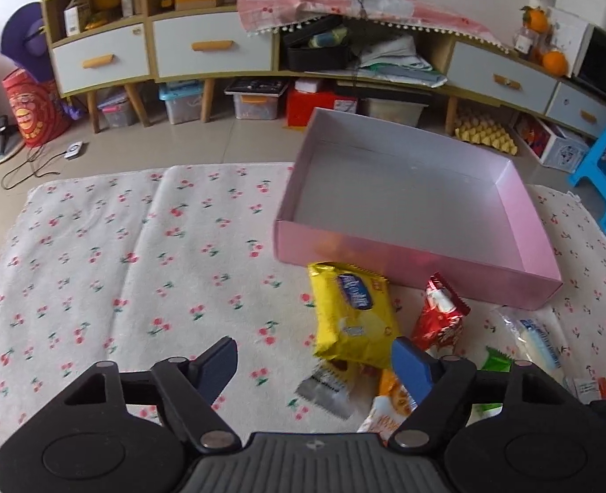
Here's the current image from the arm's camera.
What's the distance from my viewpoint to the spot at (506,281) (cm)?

22.9 centimeters

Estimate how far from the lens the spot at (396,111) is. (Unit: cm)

104.0 centimeters

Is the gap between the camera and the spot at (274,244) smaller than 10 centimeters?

no

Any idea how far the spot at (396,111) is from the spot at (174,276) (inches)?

40.2 inches

